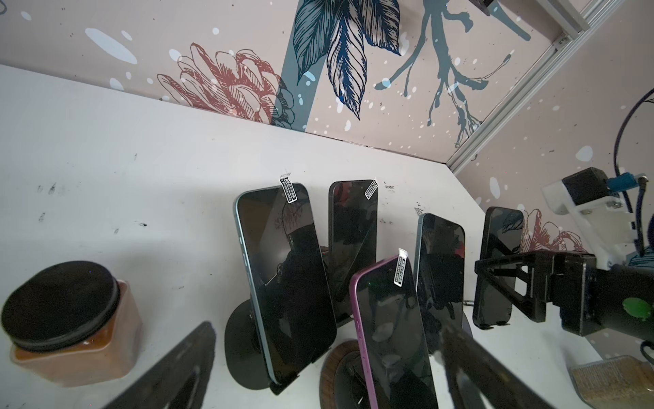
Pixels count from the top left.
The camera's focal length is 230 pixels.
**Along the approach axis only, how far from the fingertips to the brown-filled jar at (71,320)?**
0.021 meters

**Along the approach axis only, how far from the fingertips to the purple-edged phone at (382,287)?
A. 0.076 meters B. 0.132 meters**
A

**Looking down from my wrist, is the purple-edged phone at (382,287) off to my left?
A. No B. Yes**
A

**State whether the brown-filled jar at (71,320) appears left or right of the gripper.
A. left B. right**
A

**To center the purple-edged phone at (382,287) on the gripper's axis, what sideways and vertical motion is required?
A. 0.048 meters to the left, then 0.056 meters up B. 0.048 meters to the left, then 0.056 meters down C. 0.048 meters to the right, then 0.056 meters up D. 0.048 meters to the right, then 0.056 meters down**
D

